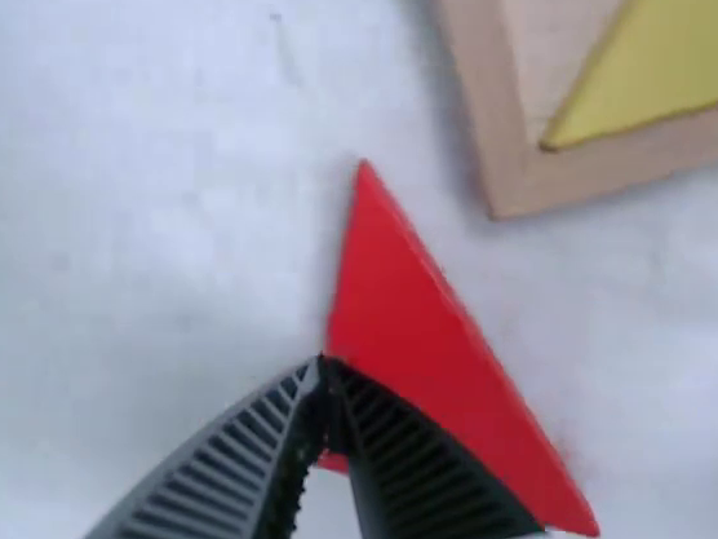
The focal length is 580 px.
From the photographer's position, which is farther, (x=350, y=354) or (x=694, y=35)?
(x=350, y=354)

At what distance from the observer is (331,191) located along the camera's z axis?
0.109m

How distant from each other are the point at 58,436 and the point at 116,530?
0.059 m

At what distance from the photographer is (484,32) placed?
0.314 ft

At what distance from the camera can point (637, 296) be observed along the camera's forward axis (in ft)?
0.379

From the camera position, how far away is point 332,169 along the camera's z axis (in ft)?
0.353

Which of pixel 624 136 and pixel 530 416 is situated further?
pixel 530 416

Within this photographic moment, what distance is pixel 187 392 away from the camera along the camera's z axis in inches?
4.98

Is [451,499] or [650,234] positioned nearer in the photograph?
[451,499]

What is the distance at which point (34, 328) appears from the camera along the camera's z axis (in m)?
0.122

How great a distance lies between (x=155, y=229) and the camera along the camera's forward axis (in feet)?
0.370

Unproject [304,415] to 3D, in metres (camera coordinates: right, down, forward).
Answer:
(-0.010, 0.027, 0.108)

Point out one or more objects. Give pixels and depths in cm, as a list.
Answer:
- square wooden tray (493, 105): 10.0 cm
- white table (114, 194): 11.0 cm
- flat red wooden triangle (428, 338): 11.4 cm

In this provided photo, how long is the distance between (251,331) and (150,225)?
29mm

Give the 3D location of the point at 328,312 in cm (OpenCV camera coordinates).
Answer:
(-0.6, 0.9, 11.9)

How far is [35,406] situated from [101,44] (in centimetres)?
7.9

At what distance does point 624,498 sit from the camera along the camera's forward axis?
5.29 inches
